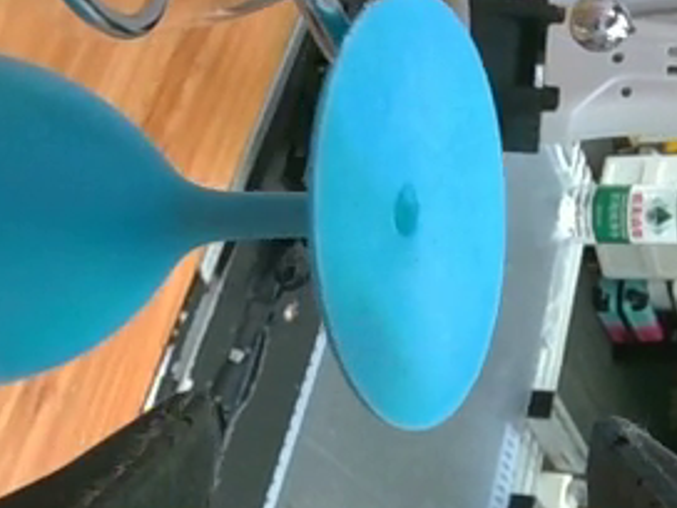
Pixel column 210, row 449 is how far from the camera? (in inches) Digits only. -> 5.3
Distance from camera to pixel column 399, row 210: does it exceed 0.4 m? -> No
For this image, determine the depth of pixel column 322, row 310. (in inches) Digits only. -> 5.5
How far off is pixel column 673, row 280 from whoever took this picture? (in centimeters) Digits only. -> 395.1
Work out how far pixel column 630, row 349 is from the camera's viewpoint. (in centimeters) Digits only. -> 407.0
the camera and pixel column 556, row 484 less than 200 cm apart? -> Yes
